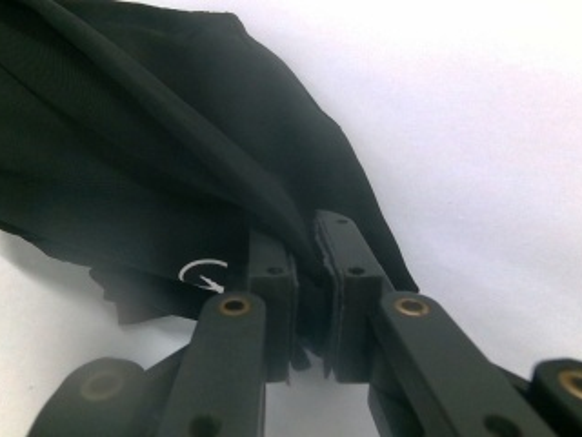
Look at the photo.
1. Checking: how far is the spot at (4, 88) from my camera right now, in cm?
~14.2 cm.
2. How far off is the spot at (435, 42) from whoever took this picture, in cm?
~23.5 cm.
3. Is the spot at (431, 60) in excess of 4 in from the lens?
Yes.
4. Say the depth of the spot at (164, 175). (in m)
~0.127 m.
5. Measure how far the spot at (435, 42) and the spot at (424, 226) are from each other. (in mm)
~134 mm.
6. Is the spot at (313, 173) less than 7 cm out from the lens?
No.
